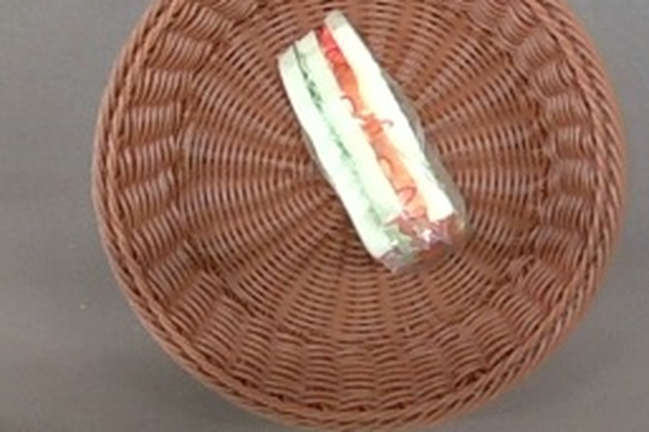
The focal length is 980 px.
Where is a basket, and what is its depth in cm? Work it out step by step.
Pixel: (190, 218)
Edges: (139, 315), (579, 23)
Apparent size = sqrt((579 - 139)**2 + (315 - 23)**2) = 528 px
Actual size ~ 29.2 cm
Depth = focal length * actual size / apparent size = 980 * 29.2 / 528 = 54.2 cm
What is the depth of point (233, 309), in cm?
59.1
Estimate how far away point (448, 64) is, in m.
0.568
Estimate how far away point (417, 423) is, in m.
0.562
